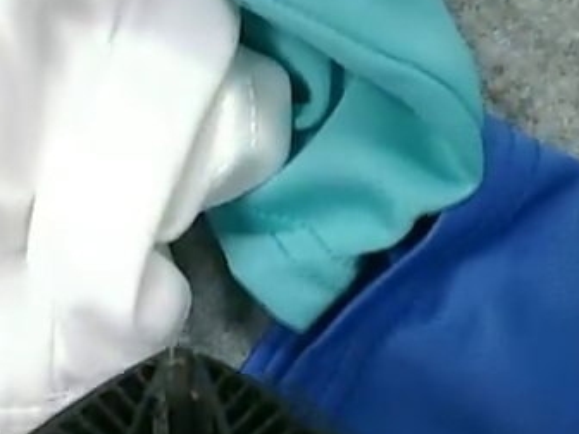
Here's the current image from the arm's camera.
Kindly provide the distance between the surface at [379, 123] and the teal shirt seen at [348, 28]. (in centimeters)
2.2 cm
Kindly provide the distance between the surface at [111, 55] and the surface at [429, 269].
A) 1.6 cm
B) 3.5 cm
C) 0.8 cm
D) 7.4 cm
D
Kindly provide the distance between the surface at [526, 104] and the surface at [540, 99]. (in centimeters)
0.3 cm
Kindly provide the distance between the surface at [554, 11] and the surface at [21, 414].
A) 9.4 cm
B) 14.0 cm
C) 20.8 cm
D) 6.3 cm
B
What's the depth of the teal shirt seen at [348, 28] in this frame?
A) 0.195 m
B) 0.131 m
B
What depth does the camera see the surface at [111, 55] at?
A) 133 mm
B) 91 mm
A
